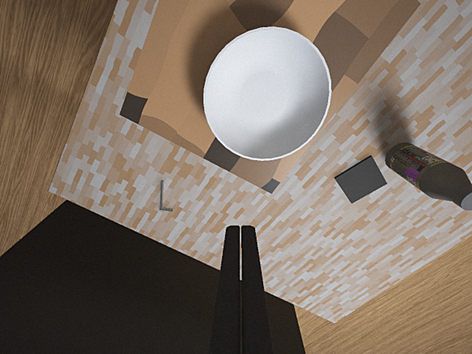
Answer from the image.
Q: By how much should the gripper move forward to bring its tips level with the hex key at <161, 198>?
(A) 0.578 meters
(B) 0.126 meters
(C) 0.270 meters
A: (C) 0.270 meters
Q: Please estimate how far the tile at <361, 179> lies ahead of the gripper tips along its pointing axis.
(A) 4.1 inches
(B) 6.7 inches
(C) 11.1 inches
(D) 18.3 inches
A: (C) 11.1 inches
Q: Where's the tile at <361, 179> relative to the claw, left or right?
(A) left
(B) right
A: (B) right
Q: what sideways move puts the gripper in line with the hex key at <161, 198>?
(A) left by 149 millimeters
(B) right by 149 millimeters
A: (A) left by 149 millimeters
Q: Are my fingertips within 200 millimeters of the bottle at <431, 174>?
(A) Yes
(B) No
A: (B) No
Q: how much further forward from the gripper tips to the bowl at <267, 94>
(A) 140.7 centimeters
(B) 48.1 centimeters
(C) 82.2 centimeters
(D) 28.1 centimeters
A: (D) 28.1 centimeters
